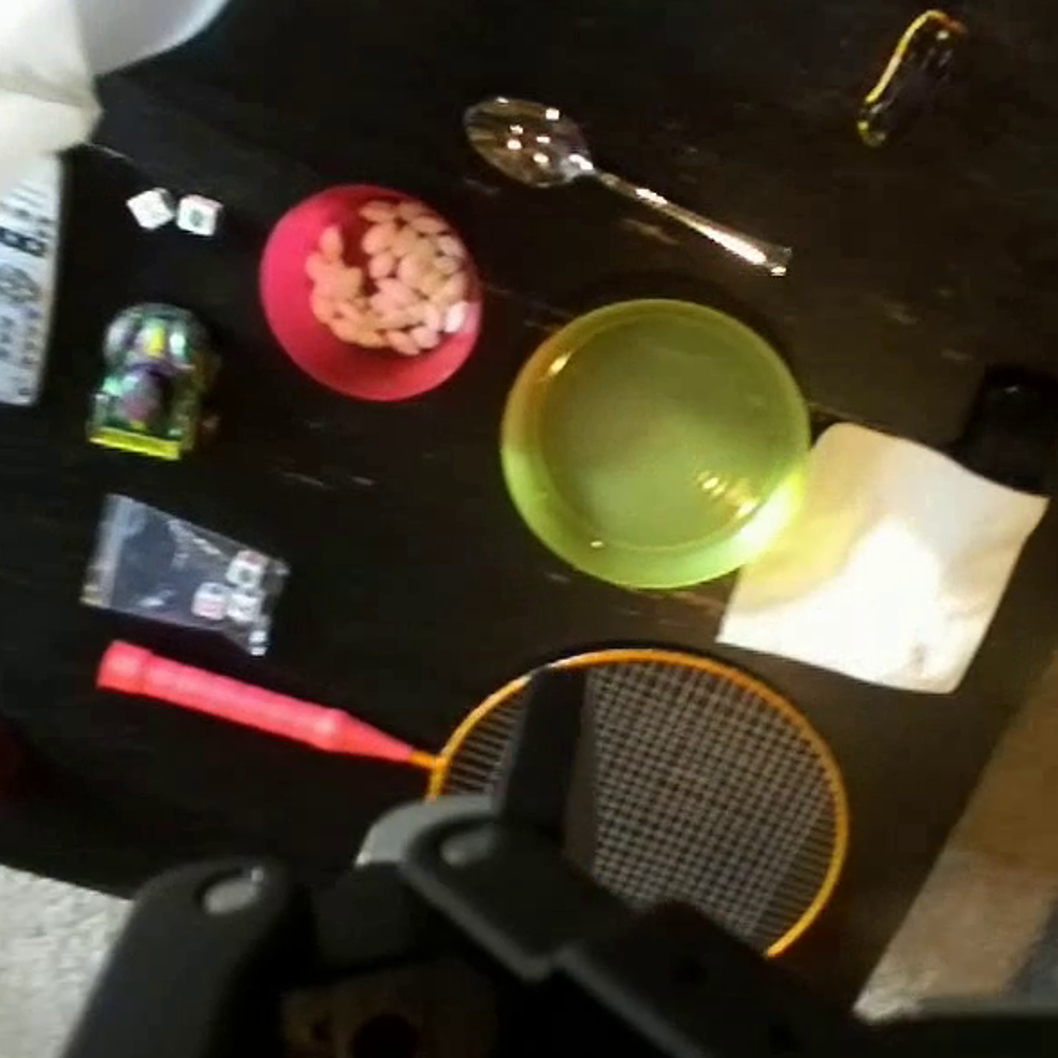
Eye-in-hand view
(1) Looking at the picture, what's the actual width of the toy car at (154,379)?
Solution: My estimate is 6.0 cm.
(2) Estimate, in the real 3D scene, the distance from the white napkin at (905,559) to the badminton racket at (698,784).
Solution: I get 22.6 cm.
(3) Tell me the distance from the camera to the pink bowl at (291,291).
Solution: Close to 75.5 cm.
